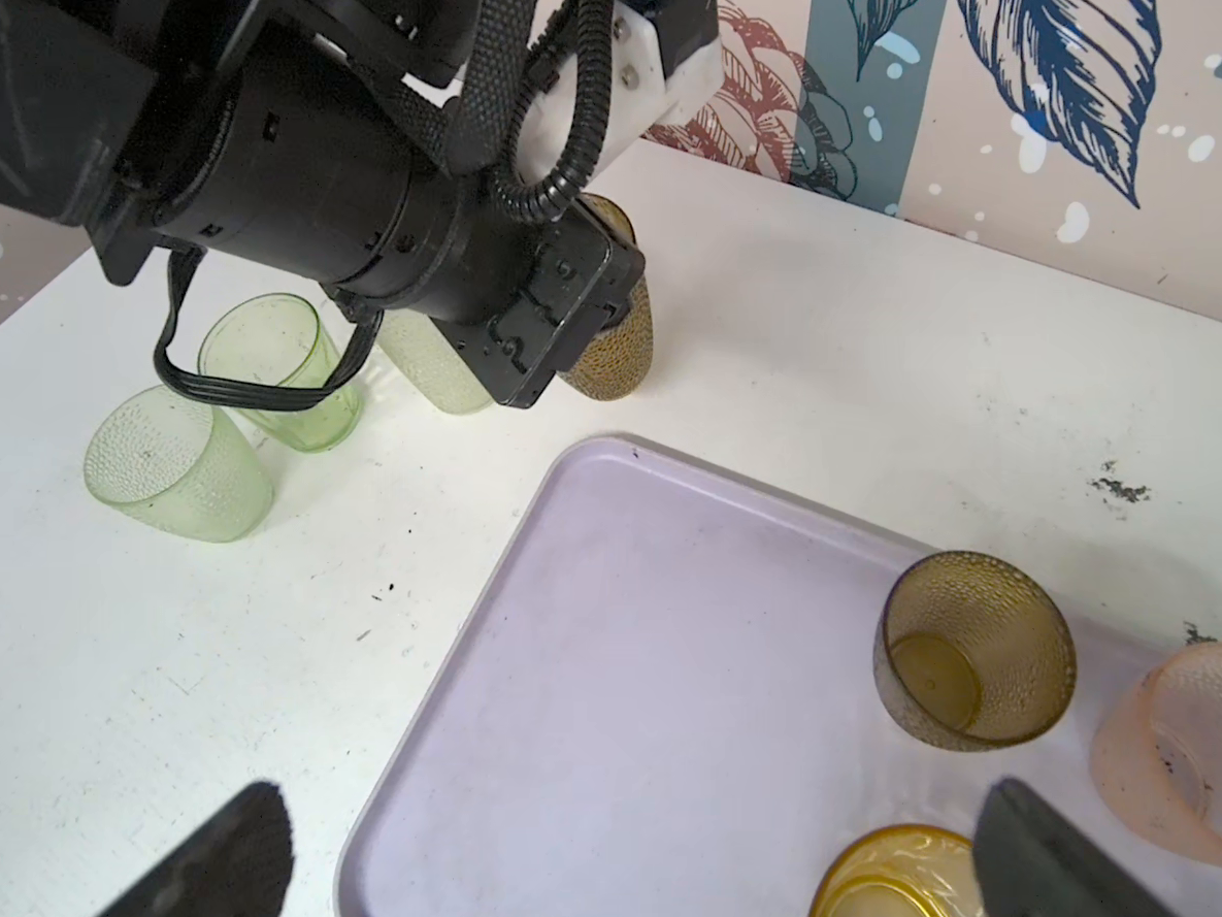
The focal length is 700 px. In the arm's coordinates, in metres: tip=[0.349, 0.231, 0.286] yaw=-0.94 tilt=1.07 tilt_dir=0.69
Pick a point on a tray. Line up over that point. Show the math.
Tray: pixel (614, 719)
Spot straight below the gripper: (698, 887)
Error right in the picture: about -0.039 m
Error up in the picture: about 0.069 m
Picture right, in the arm's axes = (cos(yaw), sin(yaw)) = (cos(-0.94), sin(-0.94)) = (0.590, -0.808)
Picture up, in the arm's axes = (-sin(yaw), cos(yaw)) = (0.808, 0.590)
Move = error right * picture right + error up * picture up = -0.039 * (0.590, -0.808) + 0.069 * (0.808, 0.590) = (0.033, 0.072) m
New position = tip + move = (0.349, 0.231) + (0.033, 0.072) = (0.382, 0.303) m
Distance to move = sqrt(0.033^2 + 0.072^2) = 0.079 m
Lined up before moving (within 0.02 m)? 0.079 >= 0.02, so no
